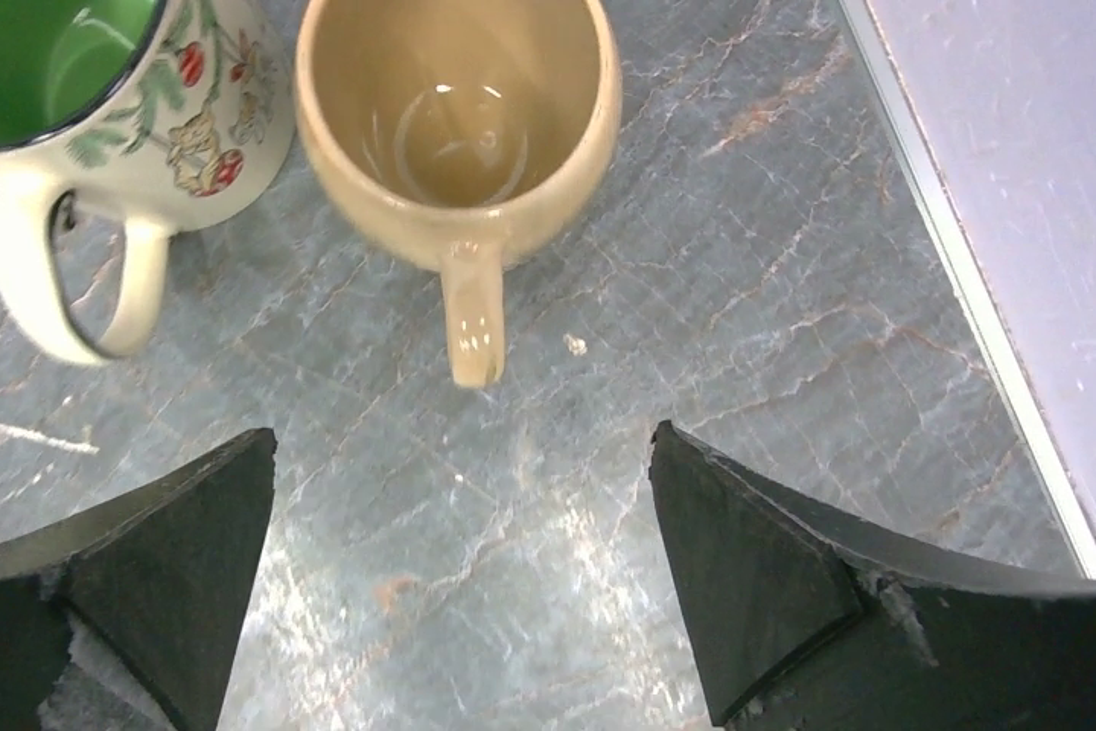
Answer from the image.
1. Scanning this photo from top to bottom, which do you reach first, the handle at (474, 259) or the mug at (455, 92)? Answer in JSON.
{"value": "the mug"}
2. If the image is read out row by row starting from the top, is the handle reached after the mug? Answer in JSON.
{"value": "yes"}
